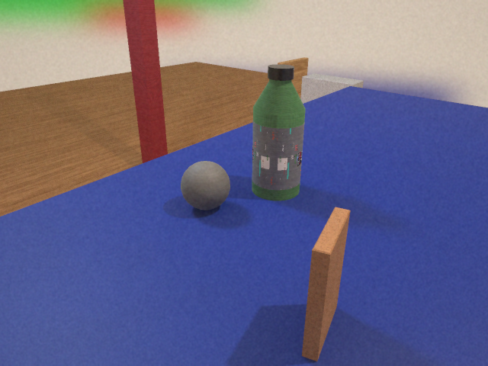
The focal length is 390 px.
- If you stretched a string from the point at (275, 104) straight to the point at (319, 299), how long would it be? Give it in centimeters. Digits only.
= 25
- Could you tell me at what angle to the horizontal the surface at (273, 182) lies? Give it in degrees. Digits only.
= 90
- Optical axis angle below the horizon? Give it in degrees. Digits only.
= 26
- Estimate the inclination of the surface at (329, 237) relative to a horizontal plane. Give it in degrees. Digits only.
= 0
